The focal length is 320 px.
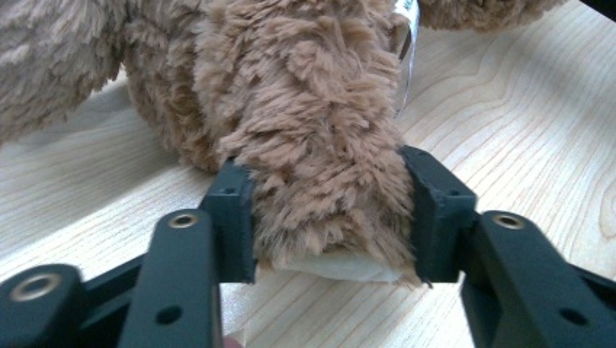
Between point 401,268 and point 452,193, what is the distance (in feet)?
0.082

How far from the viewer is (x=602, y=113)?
0.754ft

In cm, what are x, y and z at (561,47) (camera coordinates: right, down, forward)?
(21.6, -10.7, 26.4)

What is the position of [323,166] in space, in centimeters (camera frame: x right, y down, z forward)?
(0.5, -0.2, 8.6)

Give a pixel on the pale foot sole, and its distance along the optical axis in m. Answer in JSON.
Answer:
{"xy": [334, 267], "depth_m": 0.092}

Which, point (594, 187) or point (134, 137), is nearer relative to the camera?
point (134, 137)

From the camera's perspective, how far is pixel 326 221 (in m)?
0.085

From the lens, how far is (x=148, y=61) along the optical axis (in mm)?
135

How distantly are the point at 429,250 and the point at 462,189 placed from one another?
0.018 metres

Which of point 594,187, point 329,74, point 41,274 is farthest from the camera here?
point 594,187

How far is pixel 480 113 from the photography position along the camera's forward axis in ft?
0.688

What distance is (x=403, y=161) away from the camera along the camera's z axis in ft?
0.302

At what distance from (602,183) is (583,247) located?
0.054 m

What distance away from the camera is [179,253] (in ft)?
0.210

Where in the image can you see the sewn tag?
[407,44]

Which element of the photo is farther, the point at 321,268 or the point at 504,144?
the point at 504,144

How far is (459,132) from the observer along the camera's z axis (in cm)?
19.8

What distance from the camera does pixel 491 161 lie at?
0.191 metres

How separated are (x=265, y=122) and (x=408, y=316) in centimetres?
11.0
